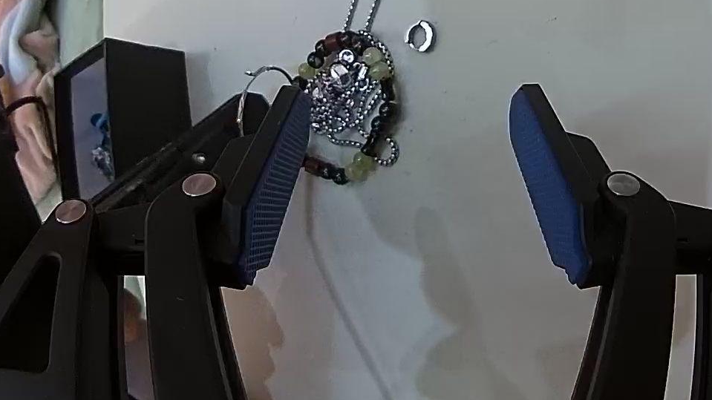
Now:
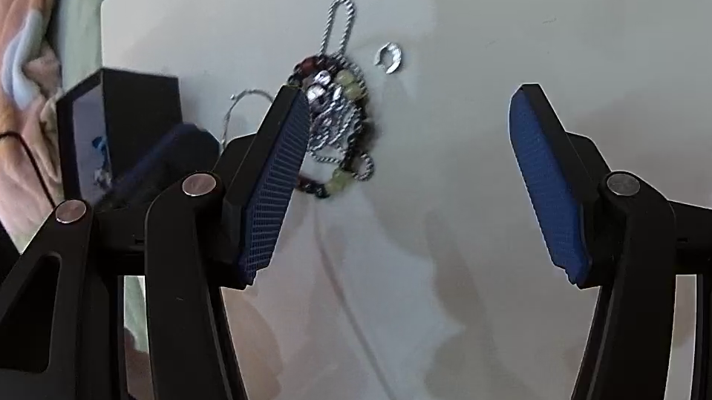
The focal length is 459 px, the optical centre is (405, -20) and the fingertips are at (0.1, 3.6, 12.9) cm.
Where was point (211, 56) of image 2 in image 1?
[220, 34]
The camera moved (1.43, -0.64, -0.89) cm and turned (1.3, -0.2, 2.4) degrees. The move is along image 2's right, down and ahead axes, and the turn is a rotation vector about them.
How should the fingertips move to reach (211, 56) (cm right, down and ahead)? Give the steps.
Match in image 1: (220, 34)
Lens distortion: too large to triangulate
Estimated depth ≈ 25.9 cm
Right of the camera ≈ -11.8 cm
Down from the camera ≈ 4.6 cm
From the fingertips = (right, down, depth) - fingertips = (-11.8, 4.6, 25.9) - (0.1, 3.6, 12.9) = (-11.9, 1.0, 13.0) cm
Between the fingers? no
